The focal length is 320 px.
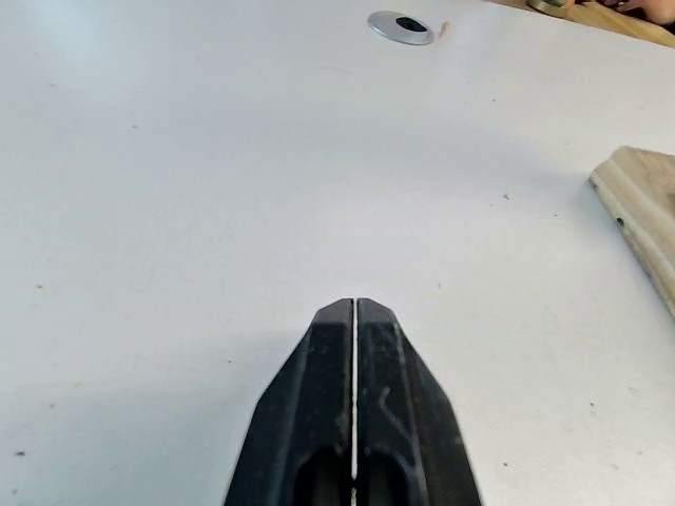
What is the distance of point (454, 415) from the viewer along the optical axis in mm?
62

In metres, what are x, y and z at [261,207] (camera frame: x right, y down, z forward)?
(-0.038, -0.032, 0.144)

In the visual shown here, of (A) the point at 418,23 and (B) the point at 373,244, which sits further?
(A) the point at 418,23

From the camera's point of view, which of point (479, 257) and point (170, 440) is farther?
point (479, 257)

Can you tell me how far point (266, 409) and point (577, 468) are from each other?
11.0cm

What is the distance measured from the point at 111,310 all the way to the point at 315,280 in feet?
0.233

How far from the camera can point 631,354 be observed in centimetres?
13.7

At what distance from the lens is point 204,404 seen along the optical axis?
98 millimetres

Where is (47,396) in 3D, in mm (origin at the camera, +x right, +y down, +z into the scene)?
(-87, 35, 92)

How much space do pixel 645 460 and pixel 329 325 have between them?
0.129m

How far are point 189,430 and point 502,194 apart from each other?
0.606ft

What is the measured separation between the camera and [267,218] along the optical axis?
0.463 feet

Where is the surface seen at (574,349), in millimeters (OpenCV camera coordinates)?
(95, 30, 133)

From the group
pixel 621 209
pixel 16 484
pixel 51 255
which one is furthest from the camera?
pixel 621 209

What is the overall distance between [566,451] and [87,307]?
17.0 cm

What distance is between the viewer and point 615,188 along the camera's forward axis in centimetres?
18.8

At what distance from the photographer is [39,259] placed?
11.3 centimetres

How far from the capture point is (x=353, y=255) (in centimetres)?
13.9

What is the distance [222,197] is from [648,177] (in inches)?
9.05

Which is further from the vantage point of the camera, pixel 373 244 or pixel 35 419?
pixel 373 244

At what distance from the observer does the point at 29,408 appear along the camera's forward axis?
90mm

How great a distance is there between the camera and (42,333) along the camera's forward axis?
101 mm

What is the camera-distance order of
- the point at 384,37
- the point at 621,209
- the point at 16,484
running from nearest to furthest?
the point at 16,484, the point at 621,209, the point at 384,37
